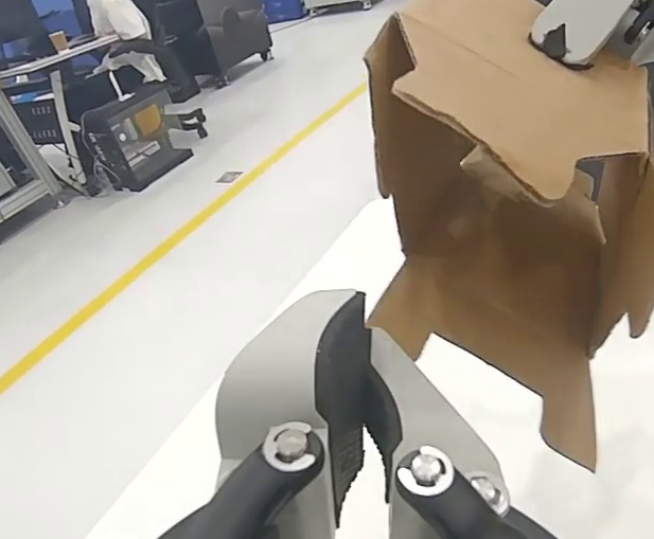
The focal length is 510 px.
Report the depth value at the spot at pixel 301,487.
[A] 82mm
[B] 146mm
[A] 82mm
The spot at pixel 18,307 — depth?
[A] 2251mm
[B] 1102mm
[A] 2251mm
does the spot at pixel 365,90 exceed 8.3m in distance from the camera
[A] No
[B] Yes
[A] No
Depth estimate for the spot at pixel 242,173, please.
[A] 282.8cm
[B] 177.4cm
[A] 282.8cm
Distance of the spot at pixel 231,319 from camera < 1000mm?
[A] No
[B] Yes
[A] No
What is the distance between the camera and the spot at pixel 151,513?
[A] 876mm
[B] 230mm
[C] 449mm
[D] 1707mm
[C] 449mm
